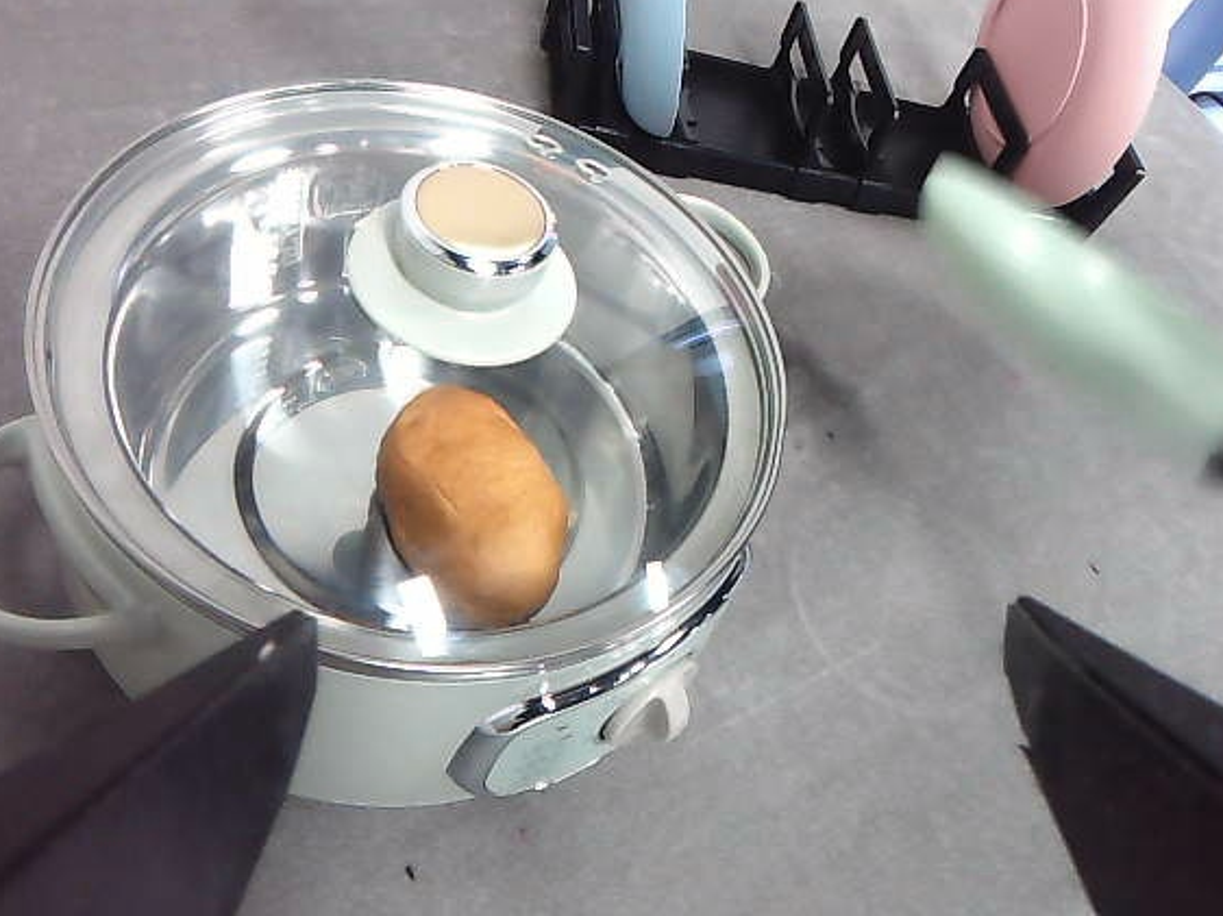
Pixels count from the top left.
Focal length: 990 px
(1) Checking: how far is the potato near column 471, row 497 from my camera right now?
A. 0.67 metres
B. 0.34 metres
C. 0.09 metres
D. 0.17 metres
Solution: B
(2) the potato near column 471, row 497, width
A. 0.08 metres
B. 0.04 metres
C. 0.02 metres
Solution: A
